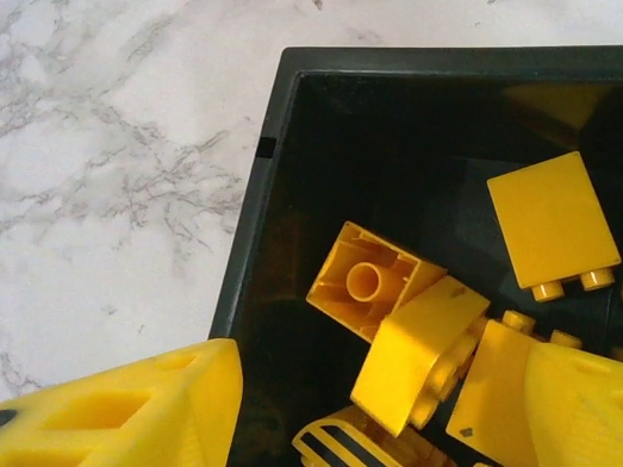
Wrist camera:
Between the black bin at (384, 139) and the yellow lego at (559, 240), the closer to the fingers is the yellow lego.
